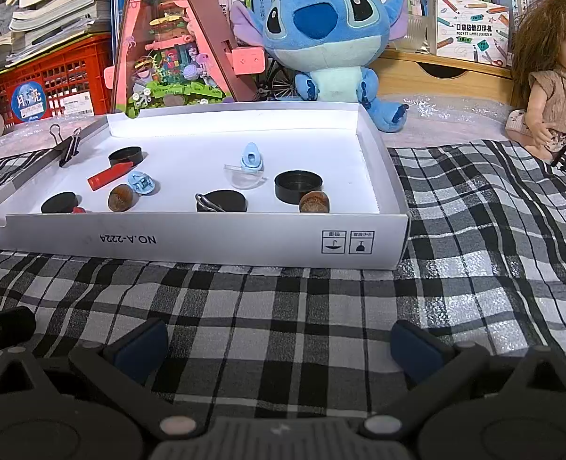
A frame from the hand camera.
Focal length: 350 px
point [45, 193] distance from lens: 26.8 cm
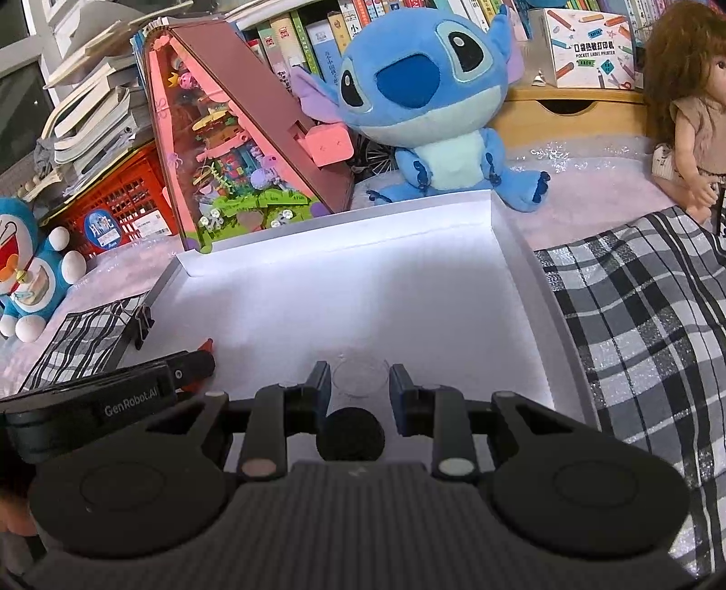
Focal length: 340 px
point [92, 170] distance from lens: 34.0 cm
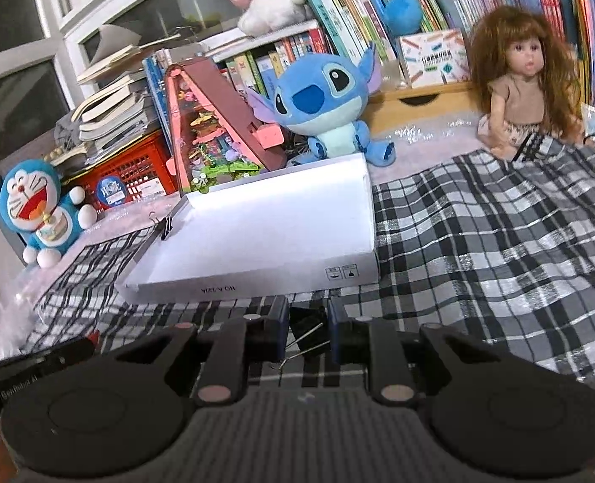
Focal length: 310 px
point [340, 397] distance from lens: 5.6 cm
